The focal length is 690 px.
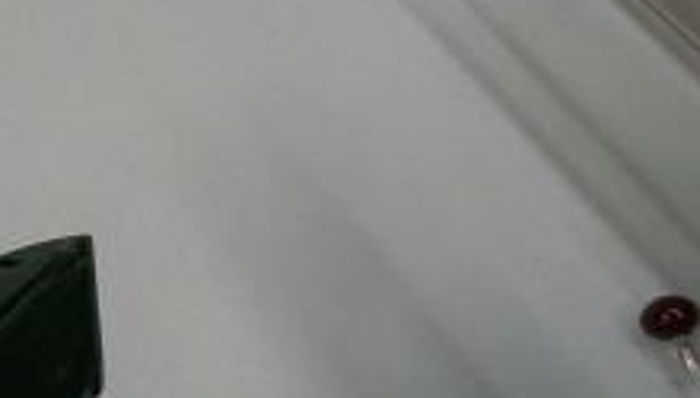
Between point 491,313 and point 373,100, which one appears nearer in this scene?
point 491,313

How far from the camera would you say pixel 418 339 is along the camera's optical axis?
0.498 feet

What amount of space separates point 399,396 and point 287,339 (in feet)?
0.093

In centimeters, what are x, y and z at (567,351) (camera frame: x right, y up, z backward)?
(4.6, -3.2, -14.5)

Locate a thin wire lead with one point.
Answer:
[676, 316]

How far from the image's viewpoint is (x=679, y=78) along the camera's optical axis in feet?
0.524

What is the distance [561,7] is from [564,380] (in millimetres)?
90

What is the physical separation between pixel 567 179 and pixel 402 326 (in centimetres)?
5.0

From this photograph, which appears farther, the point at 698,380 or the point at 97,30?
the point at 97,30

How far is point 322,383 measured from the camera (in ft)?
0.500

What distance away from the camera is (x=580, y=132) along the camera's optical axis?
160 millimetres

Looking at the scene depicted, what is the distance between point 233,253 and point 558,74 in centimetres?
8.9

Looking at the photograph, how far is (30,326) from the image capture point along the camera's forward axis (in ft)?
0.233

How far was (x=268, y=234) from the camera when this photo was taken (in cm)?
16.6

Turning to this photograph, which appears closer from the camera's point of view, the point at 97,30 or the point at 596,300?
the point at 596,300

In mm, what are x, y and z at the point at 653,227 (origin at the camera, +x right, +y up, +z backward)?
(67, -6, -150)

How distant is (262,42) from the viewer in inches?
7.24

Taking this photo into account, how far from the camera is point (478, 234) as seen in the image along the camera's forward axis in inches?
6.18
